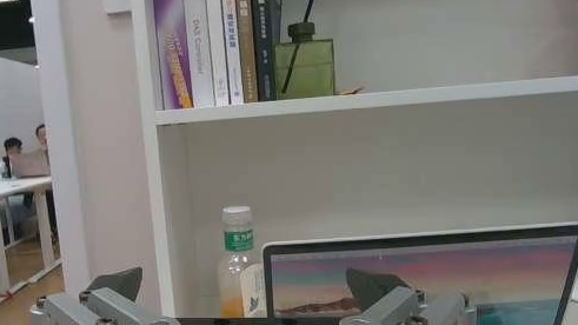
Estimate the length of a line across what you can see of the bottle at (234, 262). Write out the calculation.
True span ≈ 4.9 cm
Opposite edges: (220, 262), (256, 262)
Span in the image = 256 - 220 = 36 px
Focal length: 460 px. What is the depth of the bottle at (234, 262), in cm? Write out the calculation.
Distance = focal length * true span / span in the image = 460 * 4.9 / 36 = 62.6 cm
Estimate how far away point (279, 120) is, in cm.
82.8
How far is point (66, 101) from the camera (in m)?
0.855
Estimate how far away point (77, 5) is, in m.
0.843
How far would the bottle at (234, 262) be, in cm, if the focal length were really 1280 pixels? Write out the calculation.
Distance = focal length * true span / span in the image = 1280 * 4.9 / 36 = 174.2 cm
